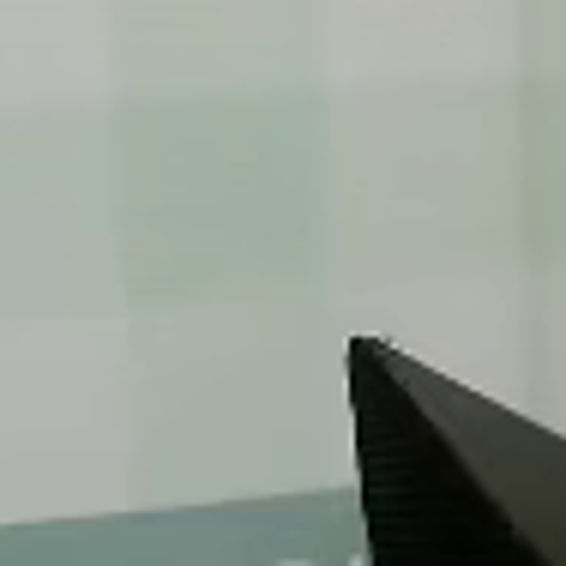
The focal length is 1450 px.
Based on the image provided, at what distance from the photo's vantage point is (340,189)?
275 millimetres

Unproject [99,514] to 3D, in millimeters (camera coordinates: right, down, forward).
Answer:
(-34, 43, 270)

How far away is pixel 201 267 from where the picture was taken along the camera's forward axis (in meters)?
0.269

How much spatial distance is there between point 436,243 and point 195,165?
0.164 ft

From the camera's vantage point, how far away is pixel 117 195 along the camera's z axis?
261 millimetres

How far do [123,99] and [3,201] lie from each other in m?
0.029

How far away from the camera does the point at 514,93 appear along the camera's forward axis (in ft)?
0.928

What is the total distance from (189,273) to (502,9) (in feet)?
0.257

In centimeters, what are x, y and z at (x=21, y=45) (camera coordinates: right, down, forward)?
(-4.6, -4.2, 25.2)

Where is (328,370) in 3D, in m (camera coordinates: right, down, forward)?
(0.008, 0.016, 0.280)

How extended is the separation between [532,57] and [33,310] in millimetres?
107

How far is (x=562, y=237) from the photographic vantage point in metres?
0.291

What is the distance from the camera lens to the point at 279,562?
28.3 centimetres

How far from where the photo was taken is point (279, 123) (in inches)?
10.59

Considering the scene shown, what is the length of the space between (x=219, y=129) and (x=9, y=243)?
0.044 metres

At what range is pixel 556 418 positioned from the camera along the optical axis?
29.6cm

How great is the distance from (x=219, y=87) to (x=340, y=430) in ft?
0.229

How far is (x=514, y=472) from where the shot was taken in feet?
0.318
